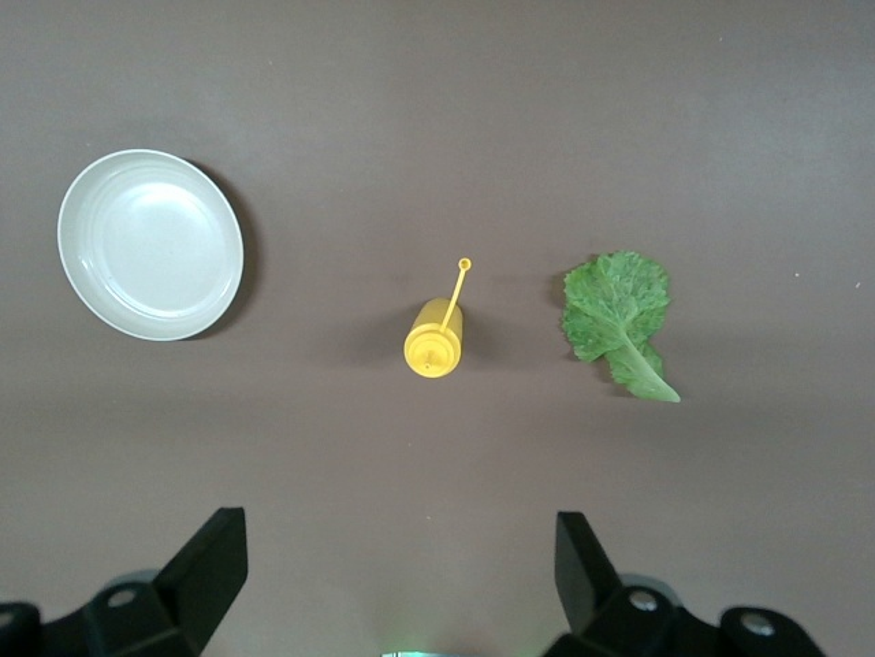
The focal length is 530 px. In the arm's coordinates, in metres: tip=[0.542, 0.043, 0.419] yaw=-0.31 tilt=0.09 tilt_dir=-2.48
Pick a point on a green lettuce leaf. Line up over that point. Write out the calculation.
Green lettuce leaf: pixel (617, 316)
Going straight down, the gripper lands at: (441, 340)
Error right in the image ≈ 0.175 m
Error up in the image ≈ -0.003 m
Image right, in the arm's axes = (cos(yaw), sin(yaw)) = (cos(-0.31), sin(-0.31)) = (0.952, -0.305)
Image up, in the arm's axes = (-sin(yaw), cos(yaw)) = (0.305, 0.952)
Move = error right × image right + error up × image up = 0.175 × (0.952, -0.305) + (-0.003) × (0.305, 0.952) = (0.166, -0.056) m
Target = tip + move = (0.542, 0.043) + (0.166, -0.056) = (0.708, -0.013) m
Distance to move = √(0.166² + (-0.056)²) = 0.175 m
Lined up before the move (within 0.02 m)? 0.175 ≥ 0.02, so no
